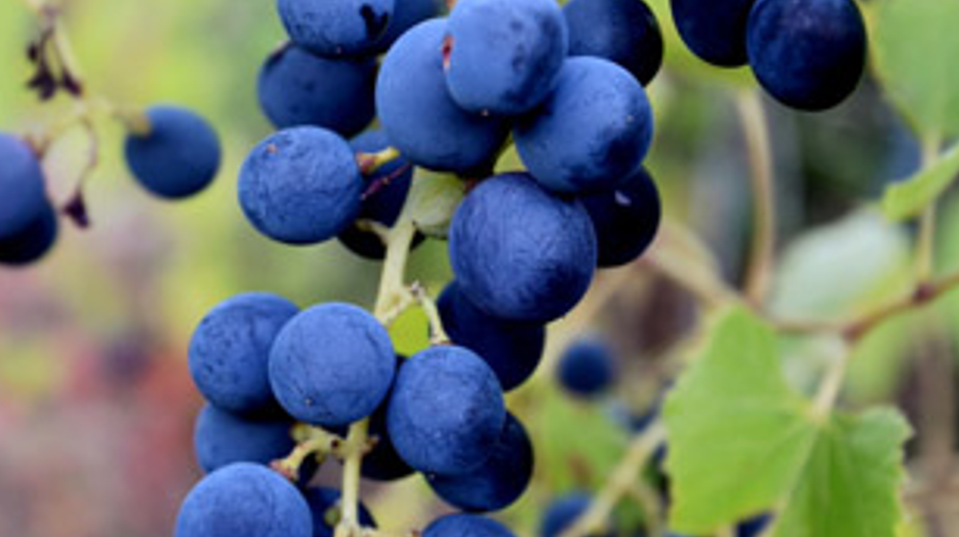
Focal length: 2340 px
### is the grape near 520,248 thinner than 3 centimeters across
Yes or no?
yes

### distance camera the grape near 520,248
(in cm)
24.2 centimeters

